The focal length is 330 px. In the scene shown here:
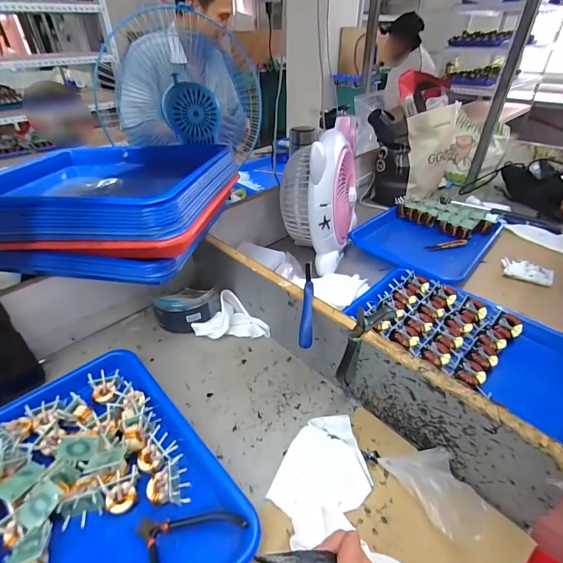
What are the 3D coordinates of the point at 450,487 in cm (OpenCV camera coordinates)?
(16.8, 20.5, 33.1)

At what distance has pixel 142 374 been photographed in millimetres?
468

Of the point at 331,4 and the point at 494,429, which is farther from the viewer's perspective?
the point at 331,4

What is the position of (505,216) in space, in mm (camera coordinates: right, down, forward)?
(564, -163, 837)

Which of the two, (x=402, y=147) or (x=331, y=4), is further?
(x=331, y=4)

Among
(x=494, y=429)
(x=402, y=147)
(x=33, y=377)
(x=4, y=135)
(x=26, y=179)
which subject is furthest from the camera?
(x=4, y=135)

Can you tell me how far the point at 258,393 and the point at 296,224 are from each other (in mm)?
328

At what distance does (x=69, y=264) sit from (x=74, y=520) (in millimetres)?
295

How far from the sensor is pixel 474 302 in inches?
22.28

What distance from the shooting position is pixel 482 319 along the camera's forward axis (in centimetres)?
54.0

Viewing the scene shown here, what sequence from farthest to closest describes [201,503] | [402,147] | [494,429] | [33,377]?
1. [402,147]
2. [33,377]
3. [201,503]
4. [494,429]

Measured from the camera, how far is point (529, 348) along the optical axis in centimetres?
50.2

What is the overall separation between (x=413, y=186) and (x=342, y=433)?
712mm

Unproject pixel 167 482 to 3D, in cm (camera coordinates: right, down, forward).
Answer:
(-12.3, 21.6, 35.8)

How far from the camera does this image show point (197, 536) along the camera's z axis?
0.333 metres

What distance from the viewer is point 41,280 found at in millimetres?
482

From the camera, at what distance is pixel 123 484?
1.161 ft

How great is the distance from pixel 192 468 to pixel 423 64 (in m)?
2.619

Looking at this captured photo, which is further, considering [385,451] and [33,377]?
[33,377]

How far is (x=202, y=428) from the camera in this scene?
0.429 m

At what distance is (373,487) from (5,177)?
2.218ft

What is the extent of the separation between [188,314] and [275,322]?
14.3 cm

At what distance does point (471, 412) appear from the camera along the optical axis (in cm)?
31.4
